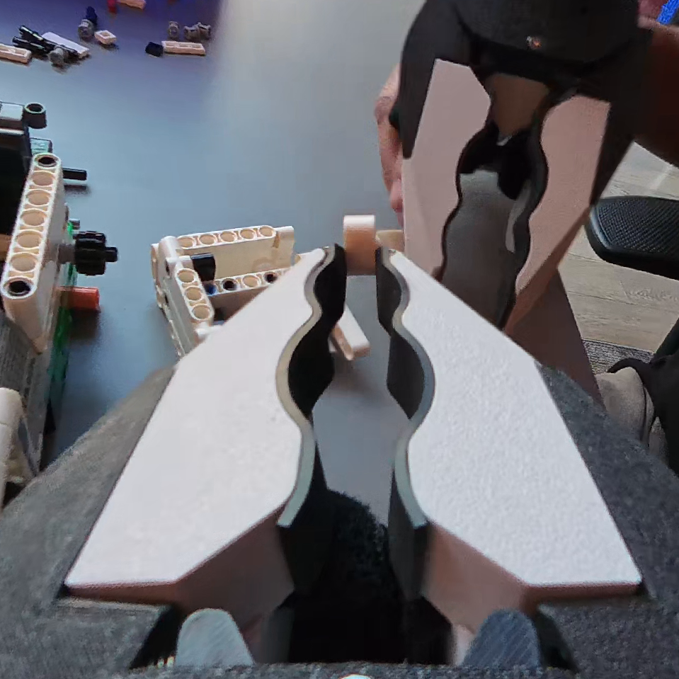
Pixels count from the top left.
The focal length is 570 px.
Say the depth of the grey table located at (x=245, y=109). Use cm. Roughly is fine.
32cm
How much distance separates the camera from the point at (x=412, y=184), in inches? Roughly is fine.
9in
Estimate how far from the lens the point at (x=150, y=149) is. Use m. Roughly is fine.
0.28m
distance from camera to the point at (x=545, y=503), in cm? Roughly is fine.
7cm
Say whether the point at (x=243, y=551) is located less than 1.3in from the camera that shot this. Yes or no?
no
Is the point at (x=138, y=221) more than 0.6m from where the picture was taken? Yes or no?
no
